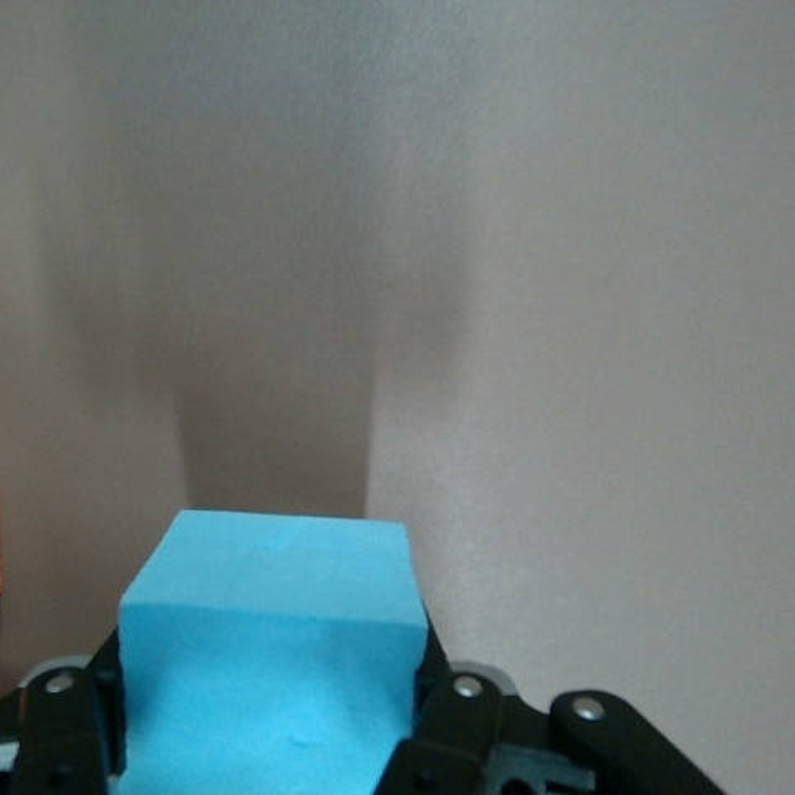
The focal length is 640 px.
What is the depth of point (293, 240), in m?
0.22
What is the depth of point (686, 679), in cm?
24.1
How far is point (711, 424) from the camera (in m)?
0.22
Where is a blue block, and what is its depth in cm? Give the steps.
Location: (274, 630)
Edge pixels: (121, 652), (421, 655)
Apparent size = sqrt((421 - 121)^2 + (655 - 652)^2) = 300 px
Real size: about 5.8 cm
Depth = focal length * real size / apparent size = 640 * 5.8 / 300 = 12.4 cm
